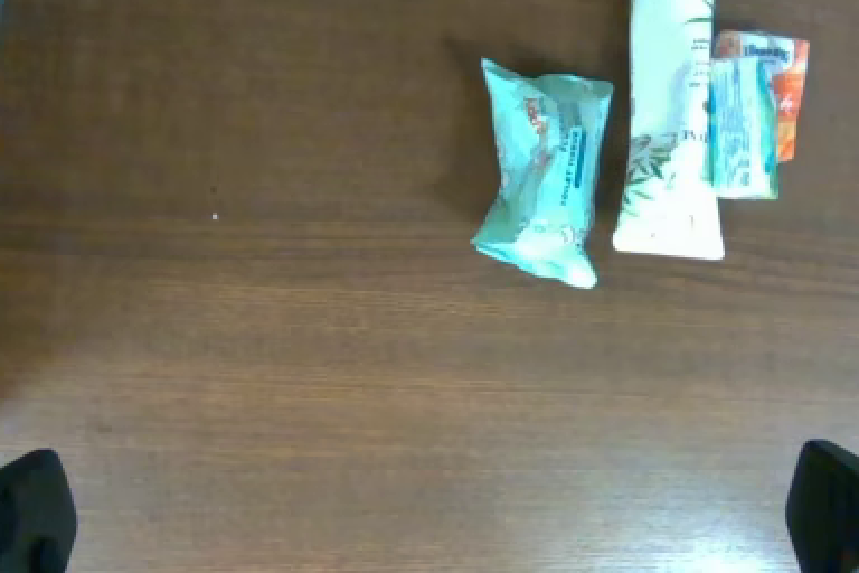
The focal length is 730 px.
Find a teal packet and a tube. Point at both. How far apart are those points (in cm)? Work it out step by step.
Teal packet: pixel (551, 108), depth ≈ 38.9 cm
Tube: pixel (669, 227), depth ≈ 40.2 cm
Offset across the image ≈ 9.3 cm
Depth offset = 40.2 − 38.9 = 1.3 cm
Distance = √(offset across the image² + depth offset²) = √(9.3² + 1.3²) = 9.4 cm
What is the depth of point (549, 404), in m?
0.433
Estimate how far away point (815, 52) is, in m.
0.465
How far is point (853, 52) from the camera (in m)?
0.469
